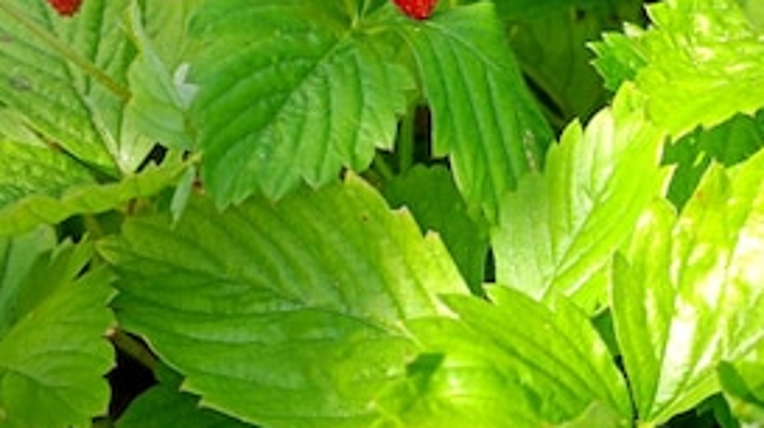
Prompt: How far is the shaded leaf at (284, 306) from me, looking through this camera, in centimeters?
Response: 24.5

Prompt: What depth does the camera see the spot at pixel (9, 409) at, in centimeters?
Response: 24.5

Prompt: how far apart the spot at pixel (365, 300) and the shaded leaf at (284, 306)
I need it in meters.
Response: 0.009

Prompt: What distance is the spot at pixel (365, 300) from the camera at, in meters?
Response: 0.244

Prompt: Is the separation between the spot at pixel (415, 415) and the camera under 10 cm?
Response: No.

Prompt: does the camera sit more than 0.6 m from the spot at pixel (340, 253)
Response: No.

